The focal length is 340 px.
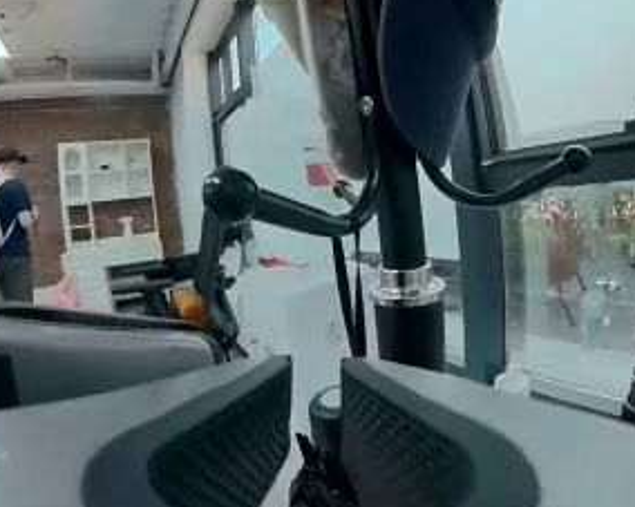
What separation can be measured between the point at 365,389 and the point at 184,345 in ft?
0.196

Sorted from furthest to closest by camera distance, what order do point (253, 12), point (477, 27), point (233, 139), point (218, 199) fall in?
point (233, 139), point (253, 12), point (477, 27), point (218, 199)

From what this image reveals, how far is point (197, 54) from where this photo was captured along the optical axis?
2.758 m

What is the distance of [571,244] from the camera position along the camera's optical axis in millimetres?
743

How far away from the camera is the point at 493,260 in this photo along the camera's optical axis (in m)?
0.892

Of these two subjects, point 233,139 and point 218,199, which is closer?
point 218,199

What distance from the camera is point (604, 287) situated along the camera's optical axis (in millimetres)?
692

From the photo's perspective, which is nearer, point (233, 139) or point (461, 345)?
point (461, 345)

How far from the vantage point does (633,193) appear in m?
0.577

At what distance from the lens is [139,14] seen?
7.478 feet

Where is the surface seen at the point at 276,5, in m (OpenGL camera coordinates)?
(-0.029, 0.163, -0.184)

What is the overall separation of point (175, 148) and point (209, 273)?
95.34 inches

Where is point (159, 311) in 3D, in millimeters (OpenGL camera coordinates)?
(-634, -248, -1309)

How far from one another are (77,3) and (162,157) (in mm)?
1764

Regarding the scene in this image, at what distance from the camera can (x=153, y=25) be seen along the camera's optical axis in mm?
2503

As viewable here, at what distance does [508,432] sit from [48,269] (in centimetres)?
402.0

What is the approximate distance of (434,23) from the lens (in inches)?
5.54

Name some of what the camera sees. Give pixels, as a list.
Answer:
- umbrella (323,490)
